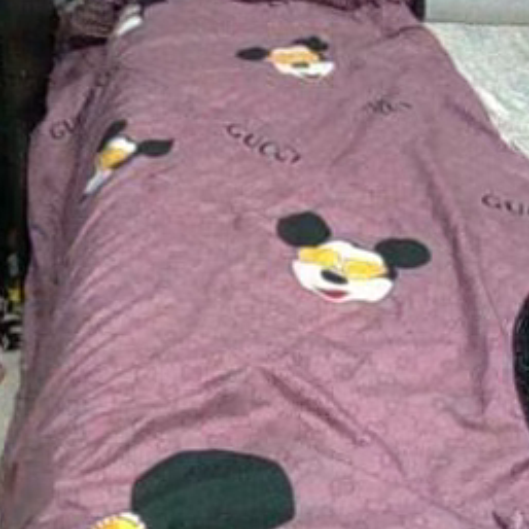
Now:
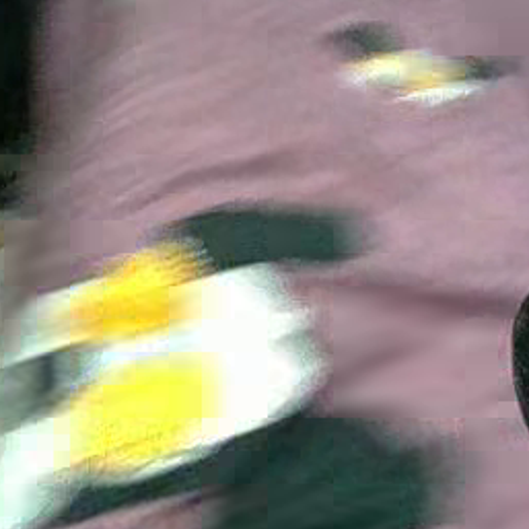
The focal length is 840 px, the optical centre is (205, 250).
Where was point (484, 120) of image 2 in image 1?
[402, 322]
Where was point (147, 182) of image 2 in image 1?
[107, 439]
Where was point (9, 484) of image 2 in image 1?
out of view
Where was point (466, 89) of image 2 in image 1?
[389, 282]
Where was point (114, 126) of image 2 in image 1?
[80, 368]
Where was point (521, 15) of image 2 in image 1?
[447, 173]
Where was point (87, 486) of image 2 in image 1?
out of view
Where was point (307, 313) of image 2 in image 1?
out of view
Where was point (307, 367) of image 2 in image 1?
out of view
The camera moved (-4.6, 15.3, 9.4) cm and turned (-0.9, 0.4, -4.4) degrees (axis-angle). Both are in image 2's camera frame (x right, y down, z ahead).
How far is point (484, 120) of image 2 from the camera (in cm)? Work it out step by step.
Same point in image 1: (402, 322)
Lens distortion: small
Corrected for the turn = (402, 322) rotated by (0.9, -0.4, 4.4) degrees = (390, 323)
Disparity in y = 323 − 120 = 203 px
Pixels from centre = 323 − 250 = 73 px
Depth = (focal length × move down − pixels from centre × move ahead) / disparity = (840 × 15.3 − 73 × 9.4) / 203 = (12852 − 686.2) / 203 = 12165.8 / 203 = 59.9 cm
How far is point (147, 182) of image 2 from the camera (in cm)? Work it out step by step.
Same point in image 1: (107, 439)
Lens distortion: small
Corrected for the turn = (107, 439) rotated by (0.9, -0.4, 4.4) degrees = (88, 417)
Disparity in y = 417 − 182 = 235 px
Pixels from centre = 417 − 250 = 167 px
Depth = (focal length × move down − pixels from centre × move ahead) / disparity = (840 × 15.3 − 167 × 9.4) / 235 = (12852 − 1569.8) / 235 = 11282.2 / 235 = 48.0 cm
